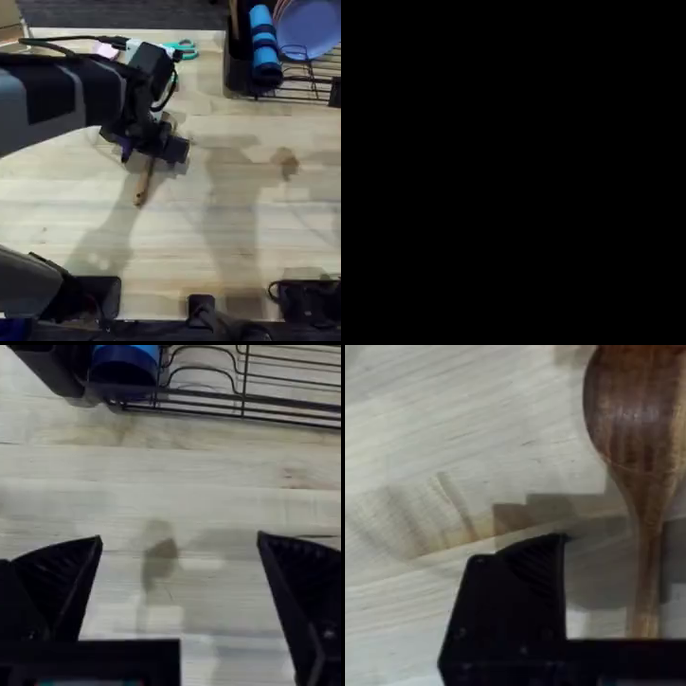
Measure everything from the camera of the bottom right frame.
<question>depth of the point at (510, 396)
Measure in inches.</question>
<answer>roughly 7.2 inches</answer>
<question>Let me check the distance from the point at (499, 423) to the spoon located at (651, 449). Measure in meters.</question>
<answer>roughly 0.082 meters</answer>
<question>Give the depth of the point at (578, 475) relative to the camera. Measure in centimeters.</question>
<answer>roughly 19.2 centimeters</answer>
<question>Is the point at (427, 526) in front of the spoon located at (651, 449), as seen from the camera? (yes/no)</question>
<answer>no</answer>
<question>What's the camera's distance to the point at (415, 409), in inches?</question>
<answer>roughly 7.6 inches</answer>
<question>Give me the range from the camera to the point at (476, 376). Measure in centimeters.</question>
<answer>roughly 18.2 centimeters</answer>
